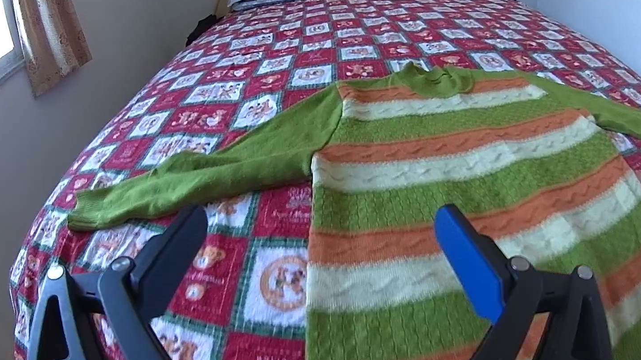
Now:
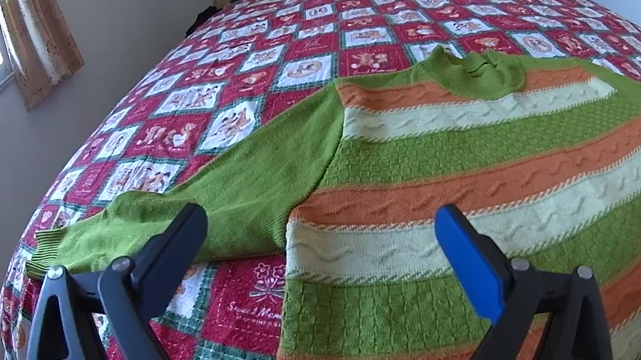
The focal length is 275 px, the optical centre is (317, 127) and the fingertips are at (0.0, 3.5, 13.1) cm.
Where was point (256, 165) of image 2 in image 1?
[283, 133]
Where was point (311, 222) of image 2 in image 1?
[326, 160]
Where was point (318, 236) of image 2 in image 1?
[331, 167]
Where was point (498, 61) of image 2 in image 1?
[454, 73]
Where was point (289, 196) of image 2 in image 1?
[309, 148]
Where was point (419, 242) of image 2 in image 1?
[391, 172]
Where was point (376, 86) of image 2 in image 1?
[364, 87]
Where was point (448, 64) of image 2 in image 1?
[416, 74]
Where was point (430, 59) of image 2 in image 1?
[403, 70]
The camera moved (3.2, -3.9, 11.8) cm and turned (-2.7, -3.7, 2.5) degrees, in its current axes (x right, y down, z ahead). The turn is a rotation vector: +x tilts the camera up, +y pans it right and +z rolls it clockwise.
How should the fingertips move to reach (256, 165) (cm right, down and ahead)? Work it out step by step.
In image 1: (283, 133)
Lens distortion: small
With the camera's turn undone = (283, 133) rotated by (2.7, 3.7, -2.5) degrees = (301, 121)
Disparity in x = 301 - 256 = 45 px
Pixels from centre = 301 - 317 = -16 px
Depth = (focal length * move right - pixels from centre * move ahead) / disparity = (275 * 3.2 - (-16) * 11.8) / 45 = (880 - (-188.8)) / 45 = 1068.8 / 45 = 23.8 cm
Right of the camera: about -5.5 cm
Down from the camera: about 3.3 cm
Offset = (right, down, depth) - fingertips = (-5.5, 3.3, 23.8) - (0.0, 3.5, 13.1) = (-5.5, -0.2, 10.7) cm
Between the fingers? no
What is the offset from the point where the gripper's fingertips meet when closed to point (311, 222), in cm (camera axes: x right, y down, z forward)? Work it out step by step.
In image 1: (326, 160)
Lens distortion: small
With the camera's turn undone = (326, 160) rotated by (2.7, 3.7, -2.5) degrees = (345, 146)
Disparity in y = 146 - 222 = -76 px
Pixels from centre = 146 - 127 = 19 px
Depth = (focal length * move down - pixels from centre * move ahead) / disparity = (275 * (-3.9) - 19 * 11.8) / (-76) = (-1072.5 - 224.2) / (-76) = -1296.7 / (-76) = 17.1 cm
Right of the camera: about -0.4 cm
Down from the camera: about 6.1 cm
Offset = (right, down, depth) - fingertips = (-0.4, 6.1, 17.1) - (0.0, 3.5, 13.1) = (-0.4, 2.6, 4.0) cm
Between the fingers? no
